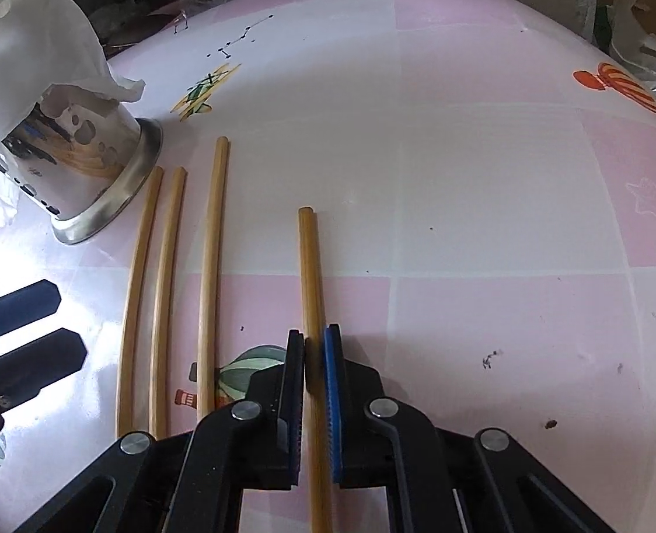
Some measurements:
> How far does the point at (21, 230) lie from the point of view of this shot (centimetres)? Round it.
25
> Quick check: how far is the point at (276, 6) from the point at (362, 418) (centimetres)? Round it.
38
> Distance from camera: which is greater, the point at (576, 178) or the point at (276, 6)?
point at (276, 6)
> In terms of distance from the camera, does the point at (45, 331) exceed the point at (362, 418)?
yep
> How far away from the viewer does the point at (219, 374) sit (centimetres)? Round it.
14
> Work out how far the point at (60, 311) is from the camera's viewpoint. [centimetres] Round it.
18
> What's the spatial distance between the point at (60, 311) and the point at (219, 374) (centimetres)? Round it.
14
